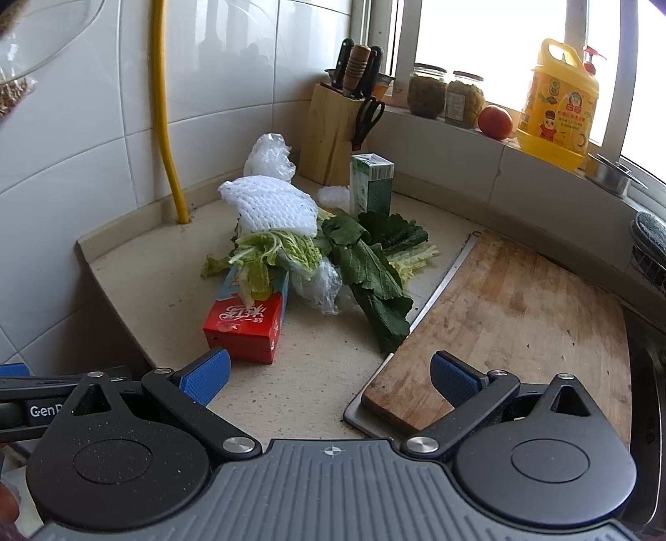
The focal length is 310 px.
Depth check: which is nearer the camera, the upright green carton seen at column 370, row 183 or the wooden cutting board seen at column 512, row 325?
=> The wooden cutting board.
Give the depth of the knife block seen at column 335, row 129 relative to the camera.
=> 56.7 cm.
How much more distant than the red drink carton seen at column 246, row 322 is the yellow detergent bottle seen at column 558, row 106?
=> 8.6 cm.
